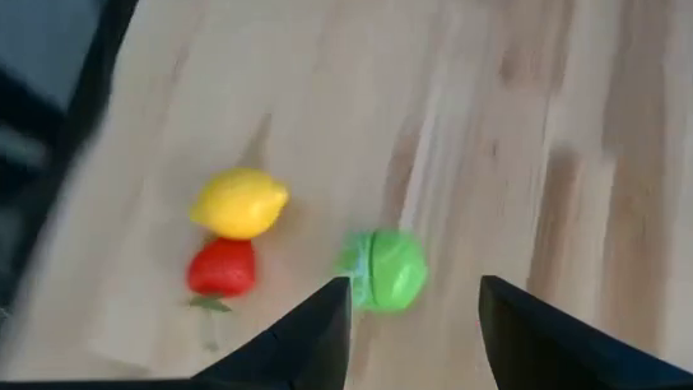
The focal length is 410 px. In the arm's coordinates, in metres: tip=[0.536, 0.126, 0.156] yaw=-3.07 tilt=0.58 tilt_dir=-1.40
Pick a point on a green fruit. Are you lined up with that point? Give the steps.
Green fruit: pixel (385, 269)
Going straight down, the gripper lands at: (413, 306)
Gap right in the image ≈ -0.016 m
Gap up in the image ≈ 0.019 m
Image right, in the arm's axes = (cos(yaw), sin(yaw)) = (cos(-3.07), sin(-3.07)) = (-0.997, -0.072)
Image up, in the arm's axes = (-sin(yaw), cos(yaw)) = (0.072, -0.997)
Move = gap right · image right + gap up · image up = -0.016 · (-0.997, -0.072) + 0.019 · (0.072, -0.997) = (0.017, -0.018) m
Goal = tip + move = (0.536, 0.126) + (0.017, -0.018) = (0.553, 0.108) m
Distance to move = √(0.017² + (-0.018)²) = 0.025 m
Lined up (within 0.02 m)? 0.025 ≥ 0.02, so no
